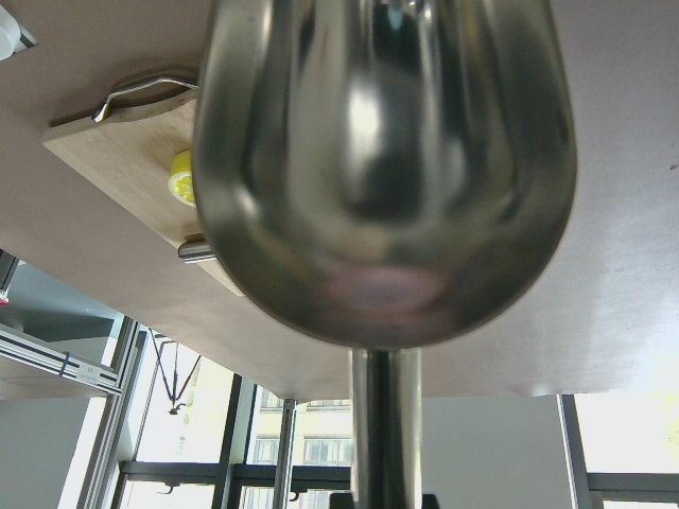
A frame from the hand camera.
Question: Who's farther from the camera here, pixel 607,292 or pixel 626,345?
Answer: pixel 626,345

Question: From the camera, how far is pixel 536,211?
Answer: 0.10 m

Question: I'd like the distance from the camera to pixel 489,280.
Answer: 0.10 m

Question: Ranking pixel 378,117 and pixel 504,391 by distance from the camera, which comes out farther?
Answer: pixel 504,391

